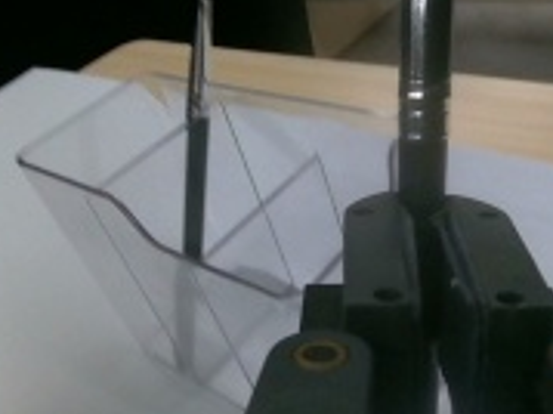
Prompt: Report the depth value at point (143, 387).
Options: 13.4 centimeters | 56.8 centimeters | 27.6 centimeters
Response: 27.6 centimeters

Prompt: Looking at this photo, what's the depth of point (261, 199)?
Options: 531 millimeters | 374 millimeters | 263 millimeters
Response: 263 millimeters

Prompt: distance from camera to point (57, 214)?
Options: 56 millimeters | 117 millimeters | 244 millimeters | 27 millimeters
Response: 244 millimeters

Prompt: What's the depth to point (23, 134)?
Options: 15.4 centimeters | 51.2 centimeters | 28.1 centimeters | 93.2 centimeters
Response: 51.2 centimeters

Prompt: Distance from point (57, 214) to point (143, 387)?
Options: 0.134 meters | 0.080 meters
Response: 0.080 meters

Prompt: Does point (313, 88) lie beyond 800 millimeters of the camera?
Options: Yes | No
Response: No

